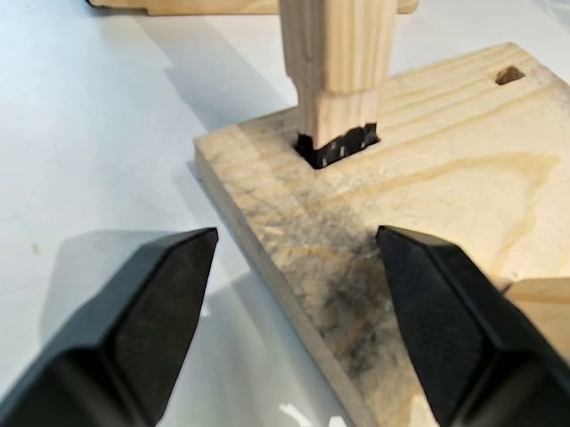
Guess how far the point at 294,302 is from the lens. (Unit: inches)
Around 3.6 in
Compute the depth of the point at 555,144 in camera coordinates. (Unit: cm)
Around 14.0 cm
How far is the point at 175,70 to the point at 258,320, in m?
Around 0.155 m
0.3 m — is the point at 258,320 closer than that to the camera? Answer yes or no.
Yes
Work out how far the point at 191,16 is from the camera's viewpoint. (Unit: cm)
Around 19.1 cm
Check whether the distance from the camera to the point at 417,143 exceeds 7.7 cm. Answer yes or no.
Yes
